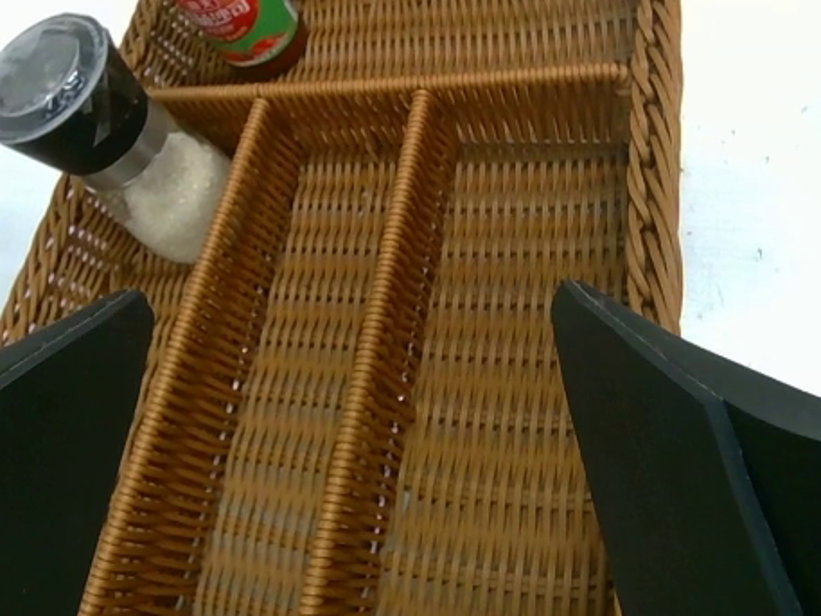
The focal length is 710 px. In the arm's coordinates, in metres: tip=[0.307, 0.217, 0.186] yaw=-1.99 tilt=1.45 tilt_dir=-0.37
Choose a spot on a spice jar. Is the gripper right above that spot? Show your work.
Spice jar: at (60, 97)
Where the gripper would land: (510, 465)
Offset right in the image ≈ -0.130 m
Offset up in the image ≈ 0.118 m
Image right, in the arm's axes = (cos(yaw), sin(yaw)) = (cos(-1.99), sin(-1.99)) = (-0.407, -0.913)
Image up, in the arm's axes = (-sin(yaw), cos(yaw)) = (0.913, -0.407)
Move = offset right × image right + offset up × image up = -0.130 × (-0.407, -0.913) + 0.118 × (0.913, -0.407) = (0.161, 0.071) m
New position = tip + move = (0.307, 0.217) + (0.161, 0.071) = (0.468, 0.288) m
Distance to move = √(0.161² + 0.071²) = 0.176 m
Lined up (within 0.02 m)? 0.176 ≥ 0.02, so no
